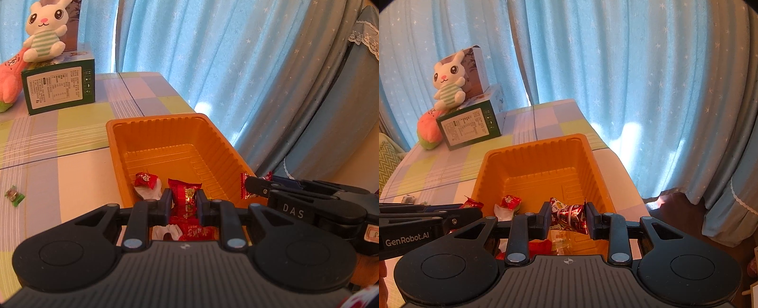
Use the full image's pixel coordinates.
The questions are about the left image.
I wonder if the red foil snack packet at column 184, row 196 is further away from the camera than the pastel checked table at column 71, row 132. No
Say the depth of the point at column 40, row 155. (Unit: mm) No need to be exact. Digits only. 268
Which sits closer to the camera, the point at column 308, row 167 or the point at column 62, row 36, in this frame? point at column 62, row 36
For the point at column 277, row 159 and the point at column 206, row 157, whose distance to the camera is larger? point at column 277, row 159
Q: distance between the red foil snack packet at column 184, row 196 and the pastel checked table at column 71, row 132? (Unit: mm) No need to be exact. Digits only. 323
Okay, how far behind the point at column 156, row 99 does the point at column 266, row 79 sit? (Unit: mm) No need to be exact. Digits only. 270
